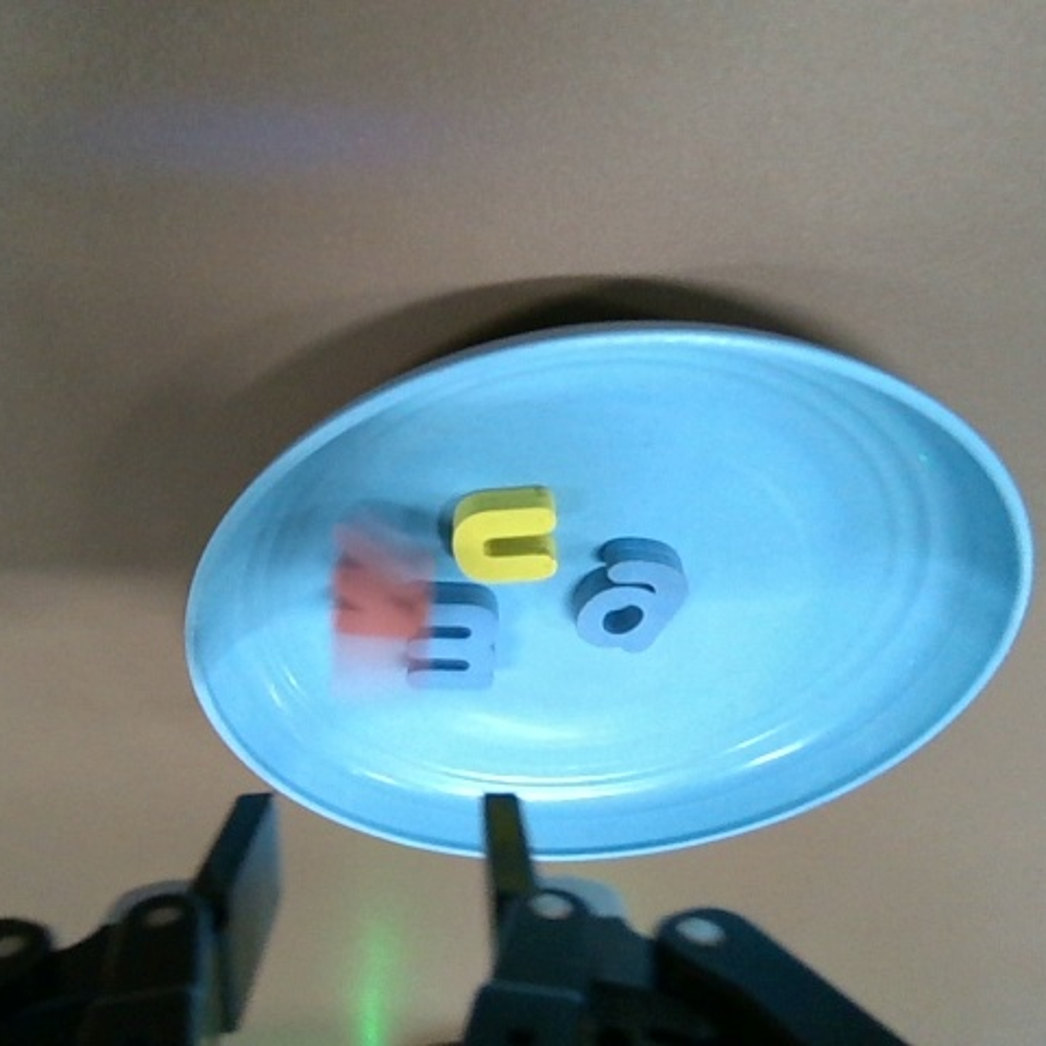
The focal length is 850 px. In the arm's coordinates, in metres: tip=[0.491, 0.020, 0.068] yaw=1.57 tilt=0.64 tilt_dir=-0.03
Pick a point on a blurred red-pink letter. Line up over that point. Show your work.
Blurred red-pink letter: pixel (380, 613)
Spot straight below the gripper: (390, 615)
Error right in the image ≈ -0.003 m
Error up in the image ≈ 0.001 m
Image right, in the arm's axes = (cos(yaw), sin(yaw)) = (cos(1.57), sin(1.57)) = (0.001, 1.000)
Image up, in the arm's axes = (-sin(yaw), cos(yaw)) = (-1.000, 0.001)
Move = error right × image right + error up × image up = -0.003 × (0.001, 1.000) + 0.001 × (-1.000, 0.001) = (-0.001, -0.003) m
New position = tip + move = (0.491, 0.020) + (-0.001, -0.003) = (0.490, 0.017) m
Distance to move = √((-0.001)² + (-0.003)²) = 0.003 m
Lined up to begin with (within 0.02 m)? 0.003 < 0.02, so yes
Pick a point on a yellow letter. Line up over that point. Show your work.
Yellow letter: pixel (506, 534)
Spot straight below the gripper: (390, 615)
Error right in the image ≈ 0.027 m
Error up in the image ≈ 0.023 m
Image right, in the arm's axes = (cos(yaw), sin(yaw)) = (cos(1.57), sin(1.57)) = (0.001, 1.000)
Image up, in the arm's axes = (-sin(yaw), cos(yaw)) = (-1.000, 0.001)
Move = error right × image right + error up × image up = 0.027 × (0.001, 1.000) + 0.023 × (-1.000, 0.001) = (-0.023, 0.027) m
New position = tip + move = (0.491, 0.020) + (-0.023, 0.027) = (0.468, 0.047) m
Distance to move = √((-0.023)² + 0.027²) = 0.035 m
Lined up to begin with (within 0.02 m)? 0.035 ≥ 0.02, so no
